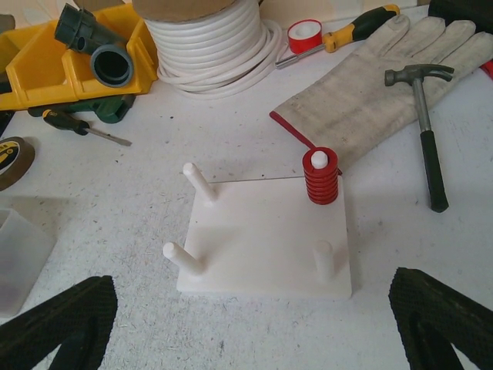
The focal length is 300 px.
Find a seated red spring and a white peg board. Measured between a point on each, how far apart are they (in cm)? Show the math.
Seated red spring: pixel (320, 179), depth ≈ 25.7 cm
White peg board: pixel (262, 239), depth ≈ 28.9 cm
Gap in the image plane ≈ 7.5 cm
Depth gap = 28.9 − 25.7 = 3.2 cm
Total distance = √(gap in the image plane² + depth gap²) = √(7.5² + 3.2²) = 8.2 cm
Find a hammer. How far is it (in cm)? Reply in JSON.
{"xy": [427, 131], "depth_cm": 28.9}
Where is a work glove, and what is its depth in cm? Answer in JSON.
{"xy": [370, 93], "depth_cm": 34.2}
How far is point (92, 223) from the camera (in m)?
0.370
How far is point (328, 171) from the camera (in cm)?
25.0
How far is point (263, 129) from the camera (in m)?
0.382
